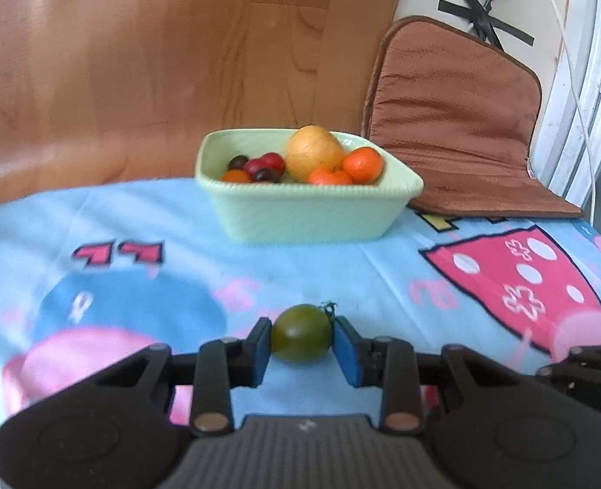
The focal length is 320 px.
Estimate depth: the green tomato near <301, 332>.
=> 5.3 in.
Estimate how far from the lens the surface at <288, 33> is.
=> 12.1 in.
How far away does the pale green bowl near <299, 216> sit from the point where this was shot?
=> 8.5 in.
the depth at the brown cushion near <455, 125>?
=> 16.5 in.
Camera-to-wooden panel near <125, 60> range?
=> 10.7 in.
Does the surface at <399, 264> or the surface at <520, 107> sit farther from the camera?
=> The surface at <520, 107>.
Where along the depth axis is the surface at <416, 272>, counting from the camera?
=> 8.9 in.
